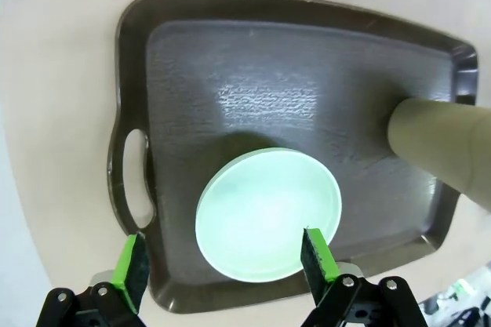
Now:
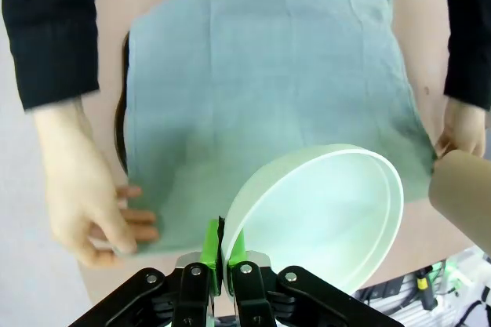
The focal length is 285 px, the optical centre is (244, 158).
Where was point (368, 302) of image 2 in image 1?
hidden
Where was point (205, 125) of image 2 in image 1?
hidden
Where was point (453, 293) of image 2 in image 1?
[453, 298]
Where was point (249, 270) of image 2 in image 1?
on the gripper
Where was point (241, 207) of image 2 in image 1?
moved
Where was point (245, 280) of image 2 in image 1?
on the gripper
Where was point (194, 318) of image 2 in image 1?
on the gripper
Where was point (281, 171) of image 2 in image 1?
moved
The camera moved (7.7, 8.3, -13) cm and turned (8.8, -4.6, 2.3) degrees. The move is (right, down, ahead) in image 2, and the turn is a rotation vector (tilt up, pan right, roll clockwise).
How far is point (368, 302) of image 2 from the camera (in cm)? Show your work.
Same point in image 1: hidden, so can't triangulate
Depth by eye ~ 63.5 cm
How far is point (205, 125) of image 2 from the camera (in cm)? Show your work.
Same point in image 1: hidden, so can't triangulate
Depth by eye ~ 37.0 cm
